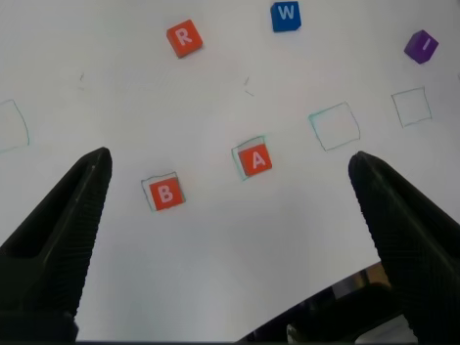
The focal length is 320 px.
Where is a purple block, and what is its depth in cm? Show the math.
Position in the image: (421, 46)
Opposite edges: (410, 38), (431, 55)
Apparent span = sqrt((431 - 410)^2 + (55 - 38)^2) = 27 px
Real span: about 3.5 cm
Depth = focal length * real span / apparent span = 320 * 3.5 / 27 = 41.5 cm
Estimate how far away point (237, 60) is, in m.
0.372
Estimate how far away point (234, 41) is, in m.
0.371
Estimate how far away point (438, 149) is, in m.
0.425
